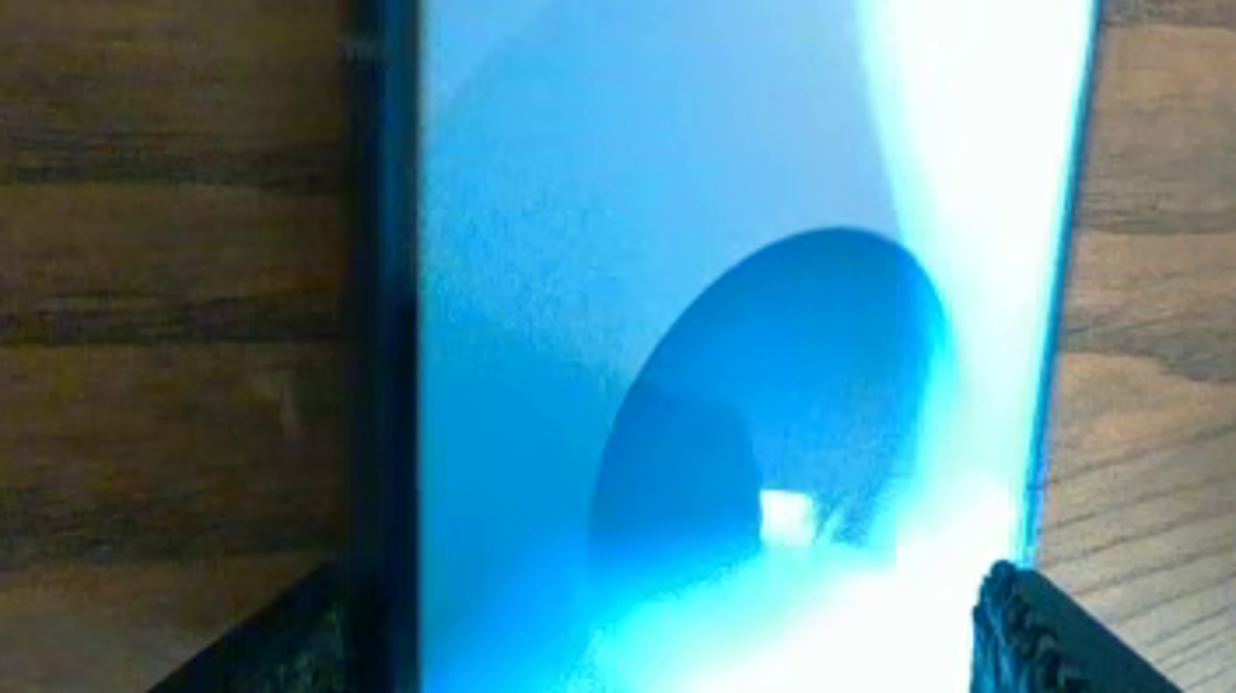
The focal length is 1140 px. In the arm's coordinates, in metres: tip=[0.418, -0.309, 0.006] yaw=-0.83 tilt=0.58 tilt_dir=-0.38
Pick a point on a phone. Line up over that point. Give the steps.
Phone: pixel (730, 71)
Spot straight below the gripper: (674, 626)
Error right in the picture ≈ 0.004 m
Error up in the picture ≈ 0.045 m
Picture right, in the arm's axes = (cos(yaw), sin(yaw)) = (cos(-0.83), sin(-0.83)) = (0.675, -0.738)
Picture up, in the arm's axes = (-sin(yaw), cos(yaw)) = (0.738, 0.675)
Move = error right · picture right + error up · picture up = 0.004 · (0.675, -0.738) + 0.045 · (0.738, 0.675) = (0.036, 0.027) m
New position = tip + move = (0.418, -0.309) + (0.036, 0.027) = (0.454, -0.282) m
Distance to move = √(0.036² + 0.027²) = 0.045 m
Lined up before the move (within 0.02 m)? 0.045 ≥ 0.02, so no
